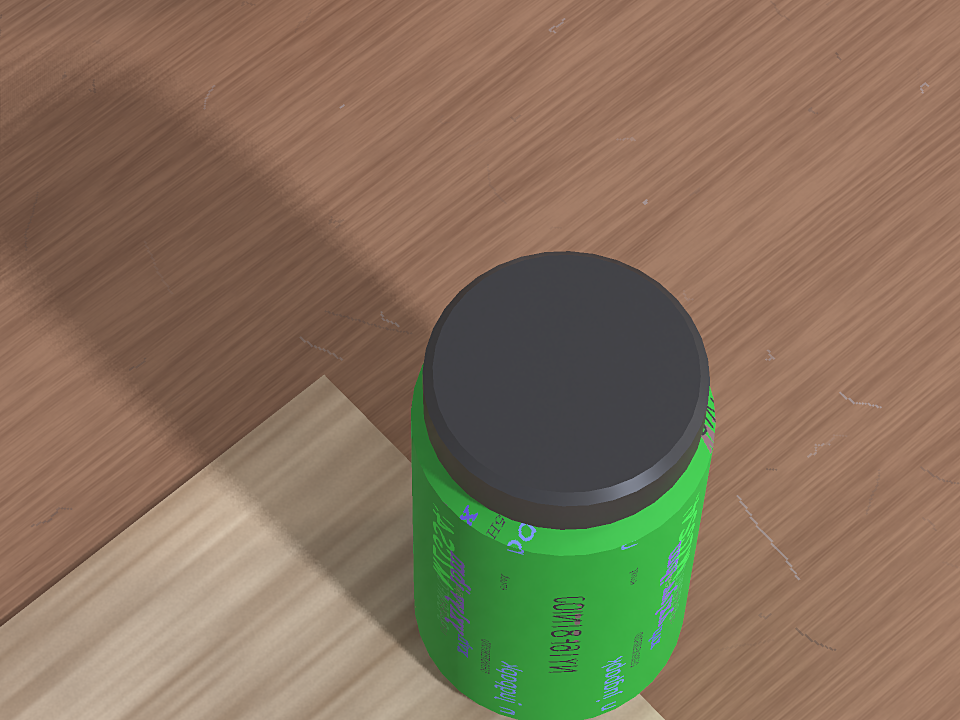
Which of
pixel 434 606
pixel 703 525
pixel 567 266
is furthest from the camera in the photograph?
pixel 703 525

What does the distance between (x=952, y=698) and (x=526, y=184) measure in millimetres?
168

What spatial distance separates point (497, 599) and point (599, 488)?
0.172 ft

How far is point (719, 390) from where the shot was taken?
76.7 cm

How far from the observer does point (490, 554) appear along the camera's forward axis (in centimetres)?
64.6

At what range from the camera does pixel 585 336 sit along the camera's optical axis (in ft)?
2.09

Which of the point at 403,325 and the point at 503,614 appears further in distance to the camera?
the point at 403,325

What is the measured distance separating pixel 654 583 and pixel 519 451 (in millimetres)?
58

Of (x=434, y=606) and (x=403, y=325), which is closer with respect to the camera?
(x=434, y=606)

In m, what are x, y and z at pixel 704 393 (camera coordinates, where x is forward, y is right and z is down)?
(0.633, 0.045, 0.007)

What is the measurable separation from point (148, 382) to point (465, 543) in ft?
0.47

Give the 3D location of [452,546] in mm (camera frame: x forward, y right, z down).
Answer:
(656, -6, 38)

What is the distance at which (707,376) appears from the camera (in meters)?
0.64

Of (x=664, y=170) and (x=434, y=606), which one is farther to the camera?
(x=664, y=170)

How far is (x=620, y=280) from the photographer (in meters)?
0.64

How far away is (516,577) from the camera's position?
650 millimetres

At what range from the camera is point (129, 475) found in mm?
755

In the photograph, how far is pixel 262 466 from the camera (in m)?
0.75

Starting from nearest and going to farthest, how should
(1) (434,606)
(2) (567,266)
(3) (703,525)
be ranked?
(2) (567,266) < (1) (434,606) < (3) (703,525)

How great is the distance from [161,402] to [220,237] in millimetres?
47

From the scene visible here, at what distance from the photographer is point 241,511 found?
2.457 feet

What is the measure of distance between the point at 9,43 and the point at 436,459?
225mm

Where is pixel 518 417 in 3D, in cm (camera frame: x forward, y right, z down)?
(62.9, 0.8, 1.1)
